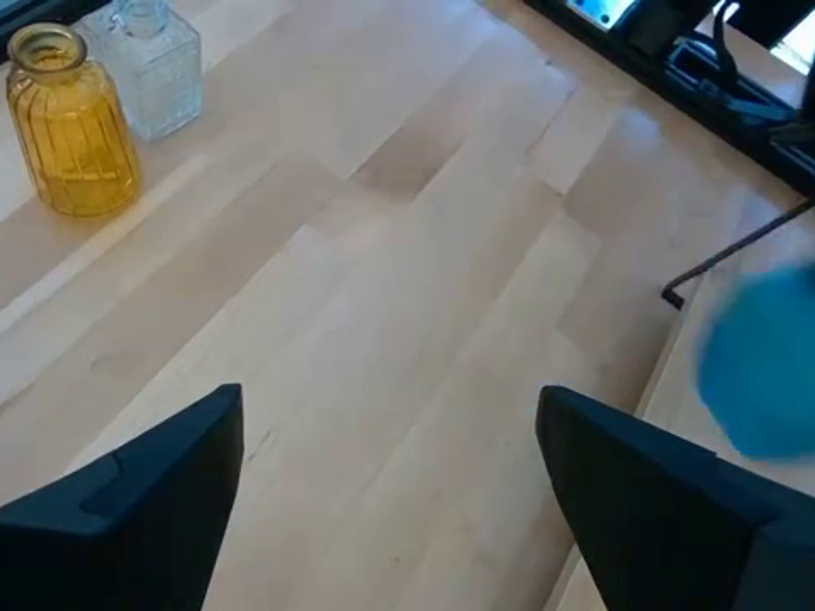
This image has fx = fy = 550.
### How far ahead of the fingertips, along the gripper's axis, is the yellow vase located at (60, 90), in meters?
Roughly 0.207 meters

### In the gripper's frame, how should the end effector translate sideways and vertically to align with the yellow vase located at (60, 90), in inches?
6.1 inches to the left / 2.6 inches up

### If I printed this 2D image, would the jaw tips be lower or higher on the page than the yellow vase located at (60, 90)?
Lower

